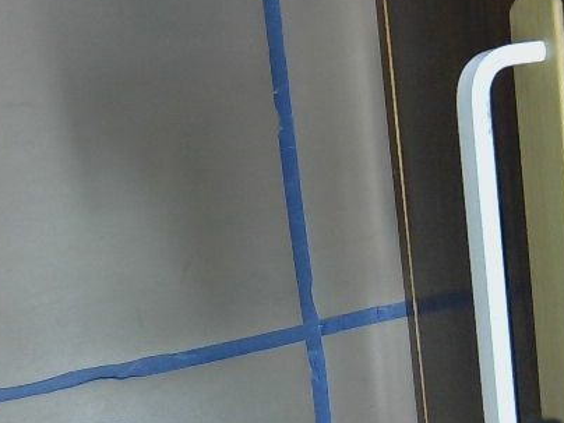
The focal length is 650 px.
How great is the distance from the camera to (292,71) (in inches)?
14.96

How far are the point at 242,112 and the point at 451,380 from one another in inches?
7.65

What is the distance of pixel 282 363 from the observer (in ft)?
1.297

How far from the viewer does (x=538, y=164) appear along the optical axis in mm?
251

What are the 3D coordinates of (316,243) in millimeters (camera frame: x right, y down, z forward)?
(21, 19, 394)

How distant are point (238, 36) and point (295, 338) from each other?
183 mm

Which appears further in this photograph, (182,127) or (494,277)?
(182,127)

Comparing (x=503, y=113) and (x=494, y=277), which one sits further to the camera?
(x=503, y=113)

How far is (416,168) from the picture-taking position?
0.370 m

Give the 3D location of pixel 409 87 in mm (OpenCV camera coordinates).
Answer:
(72, -70, 364)

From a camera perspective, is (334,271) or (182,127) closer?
(182,127)

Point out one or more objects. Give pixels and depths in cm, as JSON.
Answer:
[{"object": "dark drawer", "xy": [493, 258], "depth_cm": 24.4}]

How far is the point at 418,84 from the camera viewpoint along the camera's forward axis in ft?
1.161

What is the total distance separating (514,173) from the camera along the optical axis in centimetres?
26.9

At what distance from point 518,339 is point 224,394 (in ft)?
0.596

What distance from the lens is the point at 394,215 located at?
0.406 m

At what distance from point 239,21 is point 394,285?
187 mm

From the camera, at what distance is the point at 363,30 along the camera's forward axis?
389mm
